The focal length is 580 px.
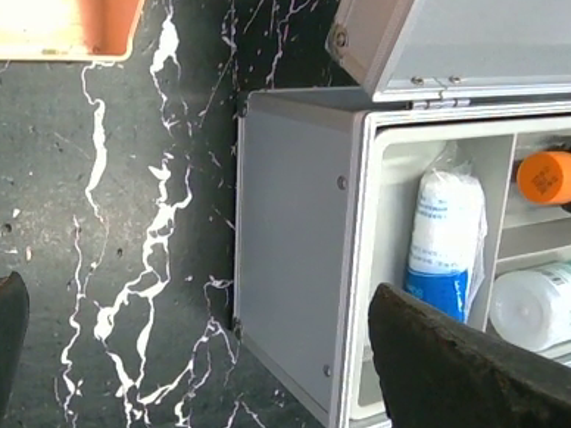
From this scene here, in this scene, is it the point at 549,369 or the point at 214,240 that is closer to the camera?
the point at 549,369

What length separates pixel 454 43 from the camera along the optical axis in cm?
29.2

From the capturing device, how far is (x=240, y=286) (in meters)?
0.358

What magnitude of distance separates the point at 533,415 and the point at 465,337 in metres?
0.027

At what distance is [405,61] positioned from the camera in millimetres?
260

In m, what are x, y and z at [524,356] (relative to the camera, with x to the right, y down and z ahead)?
(0.038, 0.023, 0.099)

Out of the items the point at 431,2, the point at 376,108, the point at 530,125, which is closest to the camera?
the point at 376,108

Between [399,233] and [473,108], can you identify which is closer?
[473,108]

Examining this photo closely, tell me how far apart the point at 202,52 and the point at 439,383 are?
9.92 inches

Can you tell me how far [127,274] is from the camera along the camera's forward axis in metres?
0.329

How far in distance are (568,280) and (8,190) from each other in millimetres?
314

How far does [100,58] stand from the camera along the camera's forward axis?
0.250m

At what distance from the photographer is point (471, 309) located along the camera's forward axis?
0.321 meters

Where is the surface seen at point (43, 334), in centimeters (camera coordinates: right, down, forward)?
(-13.7, 6.9, 31.2)

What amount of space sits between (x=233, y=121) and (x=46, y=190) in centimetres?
11.4

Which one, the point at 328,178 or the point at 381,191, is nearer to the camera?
the point at 328,178

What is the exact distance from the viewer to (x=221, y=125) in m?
0.335

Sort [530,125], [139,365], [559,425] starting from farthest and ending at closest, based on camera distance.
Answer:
[139,365]
[530,125]
[559,425]

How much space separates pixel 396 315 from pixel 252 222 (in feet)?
0.685

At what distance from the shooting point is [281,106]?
0.956 ft

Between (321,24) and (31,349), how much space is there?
255 millimetres

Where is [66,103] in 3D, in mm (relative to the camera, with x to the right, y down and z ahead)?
(-112, -57, 285)

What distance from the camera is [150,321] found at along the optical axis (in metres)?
0.346
